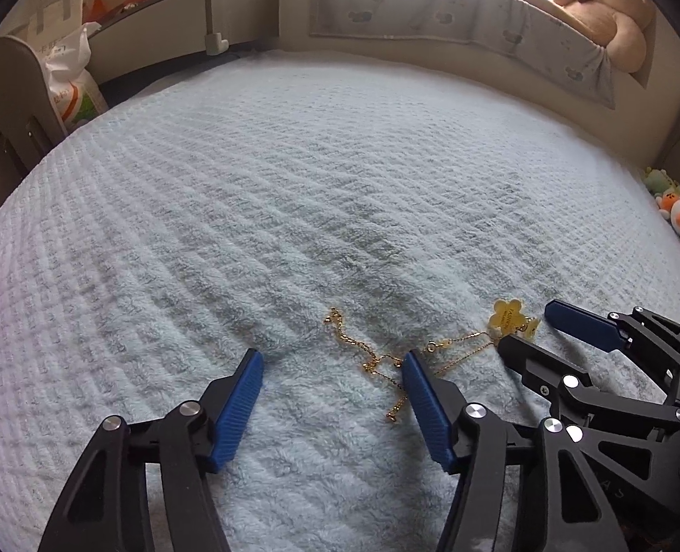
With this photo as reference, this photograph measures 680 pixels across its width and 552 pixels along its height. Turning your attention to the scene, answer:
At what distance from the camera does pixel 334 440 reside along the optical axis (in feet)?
0.31

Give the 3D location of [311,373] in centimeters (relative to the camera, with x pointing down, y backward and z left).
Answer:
(4.0, -11.0, 1.2)

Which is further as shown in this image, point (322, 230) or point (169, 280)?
point (322, 230)

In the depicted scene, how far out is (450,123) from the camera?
0.32 meters

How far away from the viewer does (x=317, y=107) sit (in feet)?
0.99

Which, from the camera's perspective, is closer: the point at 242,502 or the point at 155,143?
the point at 242,502

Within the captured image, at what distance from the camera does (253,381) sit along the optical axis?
3.85 inches

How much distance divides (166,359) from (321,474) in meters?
0.08

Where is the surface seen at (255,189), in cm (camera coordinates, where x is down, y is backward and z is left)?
(-6.0, -18.2, 5.8)

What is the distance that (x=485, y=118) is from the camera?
37.1cm

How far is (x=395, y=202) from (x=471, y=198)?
0.230 ft

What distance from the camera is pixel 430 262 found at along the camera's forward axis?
0.15m

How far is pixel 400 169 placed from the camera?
21.1 cm

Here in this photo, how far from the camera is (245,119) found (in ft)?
0.89

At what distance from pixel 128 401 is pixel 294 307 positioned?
0.304 ft

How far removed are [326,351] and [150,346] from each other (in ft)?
0.28

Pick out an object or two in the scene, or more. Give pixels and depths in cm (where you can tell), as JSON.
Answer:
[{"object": "pale blue blanket", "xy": [334, 183], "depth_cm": 18.9}, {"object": "thin gold chain", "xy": [374, 361]}, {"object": "yellow flower tag", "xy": [508, 317], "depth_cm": 12.6}]

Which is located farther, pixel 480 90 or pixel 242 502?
pixel 480 90
